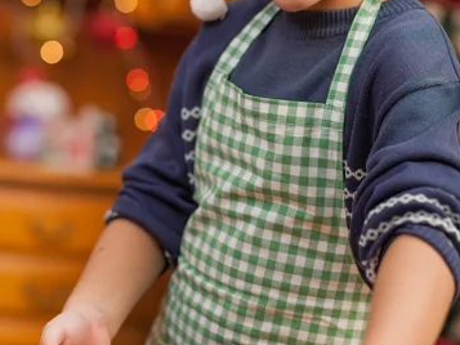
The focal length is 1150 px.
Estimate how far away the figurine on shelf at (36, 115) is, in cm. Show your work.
Endpoints: (53, 83), (8, 156)
True size ≈ 21.3 cm
Size in pixels = √((53 - 8)² + (156 - 83)²) = 86 px
Distance = focal length · true size / size in pixels = 1150 · 21.3 / 86 = 284.8 cm
